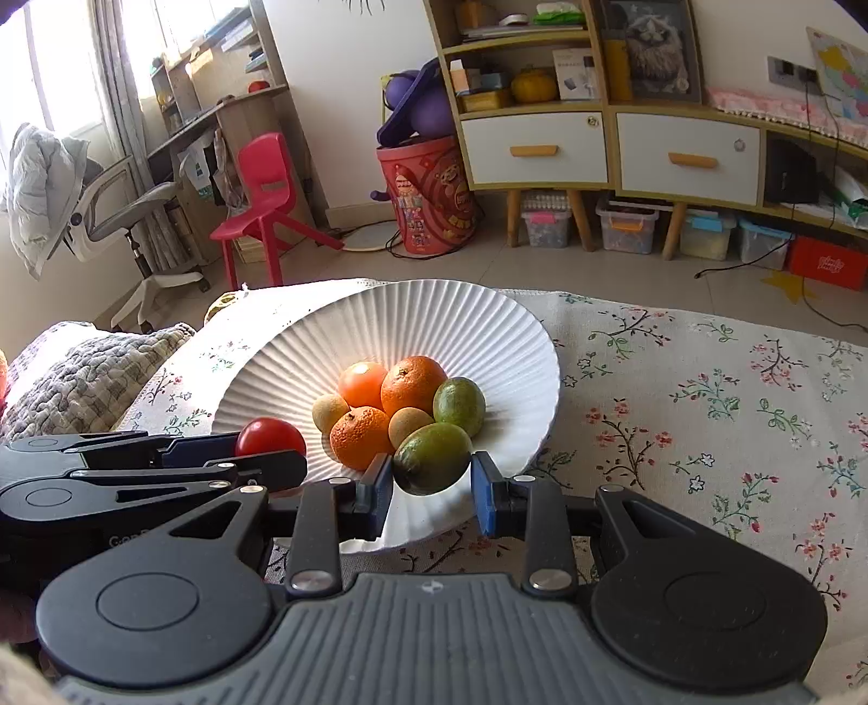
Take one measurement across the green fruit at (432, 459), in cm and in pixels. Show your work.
True size ≈ 2.3 cm
Endpoints: (419, 429), (445, 488)
Apparent size = √((445 − 419)² + (488 − 429)²) = 64 px
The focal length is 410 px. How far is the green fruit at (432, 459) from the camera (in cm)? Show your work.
Distance = focal length × true size / apparent size = 410 × 2.3 / 64 = 14.7 cm
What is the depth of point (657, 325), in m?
0.268
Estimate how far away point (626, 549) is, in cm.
6.2
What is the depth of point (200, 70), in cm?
140.2
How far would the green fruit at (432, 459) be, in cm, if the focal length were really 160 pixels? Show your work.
Distance = focal length × true size / apparent size = 160 × 2.3 / 64 = 5.8 cm
